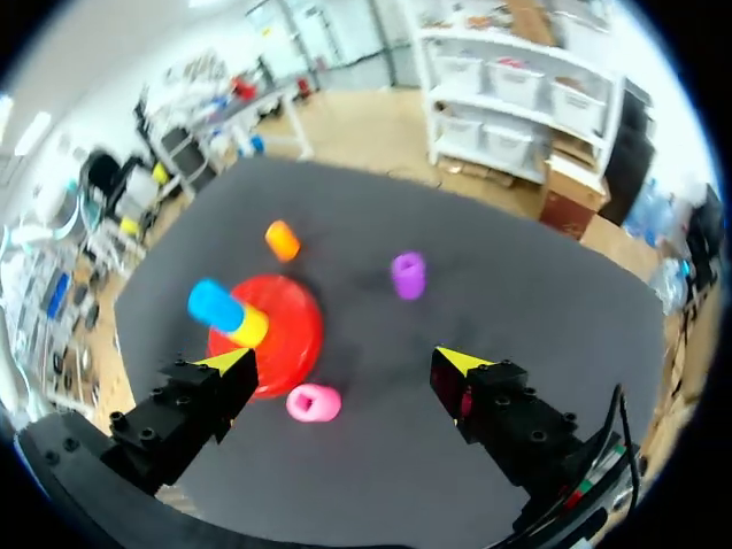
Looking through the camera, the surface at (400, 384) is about 0.246 m away.
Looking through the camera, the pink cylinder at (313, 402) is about 0.211 m away.
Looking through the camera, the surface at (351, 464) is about 0.204 m away.
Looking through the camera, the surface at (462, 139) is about 1.361 m away.
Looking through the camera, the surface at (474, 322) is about 0.264 m away.
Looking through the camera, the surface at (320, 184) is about 0.459 m away.
